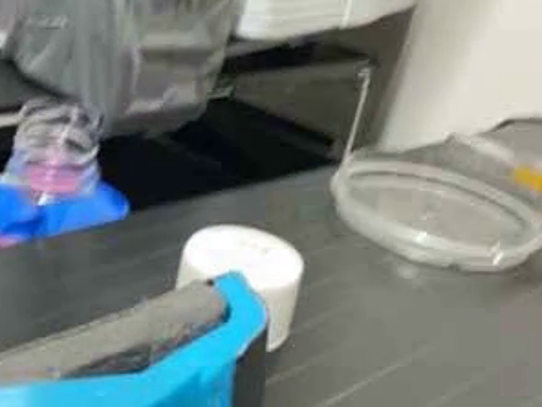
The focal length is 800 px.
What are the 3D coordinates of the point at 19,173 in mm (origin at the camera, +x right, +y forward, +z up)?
(-106, 328, 13)

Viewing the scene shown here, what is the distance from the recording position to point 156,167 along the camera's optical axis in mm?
758

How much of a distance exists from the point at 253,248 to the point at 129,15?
19.3 centimetres

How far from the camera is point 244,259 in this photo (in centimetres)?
26.3

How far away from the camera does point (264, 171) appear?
801 mm

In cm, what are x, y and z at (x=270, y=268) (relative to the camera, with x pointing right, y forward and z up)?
(0.0, 26.1, -2.1)

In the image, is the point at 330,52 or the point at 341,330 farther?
the point at 330,52

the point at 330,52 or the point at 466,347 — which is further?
the point at 330,52

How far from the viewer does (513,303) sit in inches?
13.13

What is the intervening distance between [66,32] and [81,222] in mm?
162

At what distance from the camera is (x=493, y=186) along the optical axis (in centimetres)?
41.6

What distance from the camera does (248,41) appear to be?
19.90 inches

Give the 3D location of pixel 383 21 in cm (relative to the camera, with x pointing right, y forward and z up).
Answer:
(10.7, 80.6, 17.8)

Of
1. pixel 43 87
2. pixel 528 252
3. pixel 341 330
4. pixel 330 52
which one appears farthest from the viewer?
pixel 330 52

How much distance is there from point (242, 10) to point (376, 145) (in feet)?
1.227

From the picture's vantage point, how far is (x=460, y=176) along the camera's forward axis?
1.401 feet

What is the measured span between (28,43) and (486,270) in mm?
283

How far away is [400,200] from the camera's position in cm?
40.2

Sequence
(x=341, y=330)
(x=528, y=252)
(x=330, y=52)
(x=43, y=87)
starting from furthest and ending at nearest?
(x=330, y=52) > (x=43, y=87) > (x=528, y=252) > (x=341, y=330)

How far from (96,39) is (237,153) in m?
0.389

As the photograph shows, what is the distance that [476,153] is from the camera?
0.424 m

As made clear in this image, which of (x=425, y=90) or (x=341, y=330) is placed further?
(x=425, y=90)

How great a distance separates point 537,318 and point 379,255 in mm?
62
